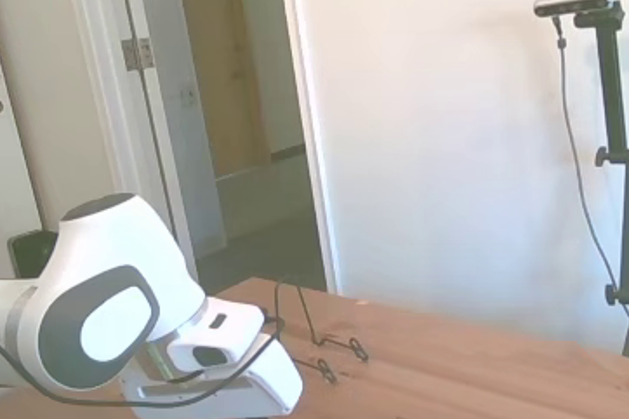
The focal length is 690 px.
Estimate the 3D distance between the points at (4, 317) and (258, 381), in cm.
22.6
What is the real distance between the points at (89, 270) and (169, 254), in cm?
7.9
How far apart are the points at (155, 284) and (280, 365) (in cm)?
14.2
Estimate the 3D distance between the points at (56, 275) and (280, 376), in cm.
22.2
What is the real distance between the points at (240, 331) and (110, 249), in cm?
13.9
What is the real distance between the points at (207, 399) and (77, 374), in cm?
17.2
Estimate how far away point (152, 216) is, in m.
0.629
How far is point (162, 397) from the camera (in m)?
0.709
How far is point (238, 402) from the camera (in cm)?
67.4
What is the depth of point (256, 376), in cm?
63.7
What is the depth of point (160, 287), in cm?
62.1
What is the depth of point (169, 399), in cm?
70.6
